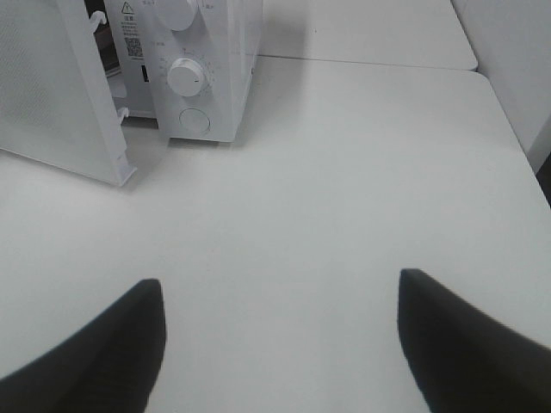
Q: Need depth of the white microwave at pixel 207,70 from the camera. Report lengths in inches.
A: 17.8 inches.
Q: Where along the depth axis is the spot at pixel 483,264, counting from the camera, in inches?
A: 16.9 inches.
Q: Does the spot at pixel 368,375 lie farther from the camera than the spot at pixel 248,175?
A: No.
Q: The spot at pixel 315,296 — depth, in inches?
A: 15.8 inches.
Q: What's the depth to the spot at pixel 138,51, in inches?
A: 18.3 inches.
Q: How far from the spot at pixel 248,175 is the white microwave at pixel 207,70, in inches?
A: 5.0 inches.
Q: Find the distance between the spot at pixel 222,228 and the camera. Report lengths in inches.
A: 17.8 inches.
